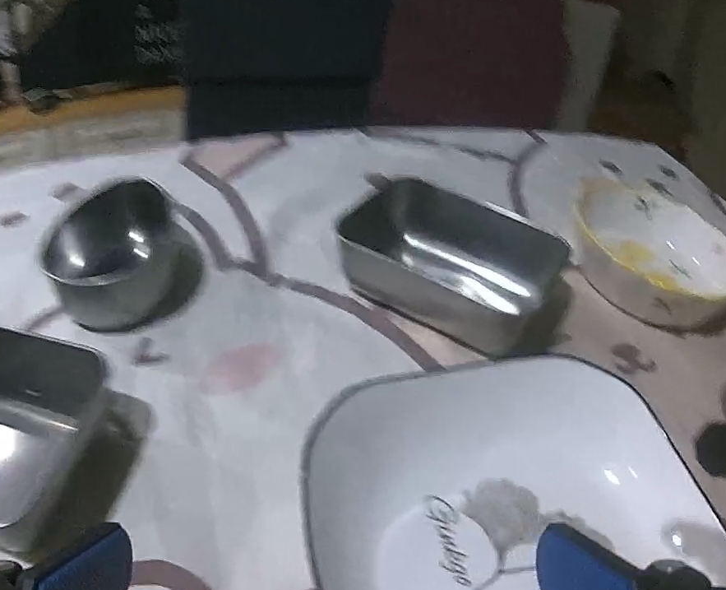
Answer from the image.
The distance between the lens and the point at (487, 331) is 349 millimeters.
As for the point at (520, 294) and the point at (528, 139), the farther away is the point at (528, 139).
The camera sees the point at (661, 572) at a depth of 89 millimeters.
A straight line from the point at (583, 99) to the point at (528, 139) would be 2032 millimeters long.
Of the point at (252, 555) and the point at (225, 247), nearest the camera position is the point at (252, 555).
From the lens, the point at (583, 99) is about 2398 millimeters away.
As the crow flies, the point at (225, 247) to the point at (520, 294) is 204 millimeters.
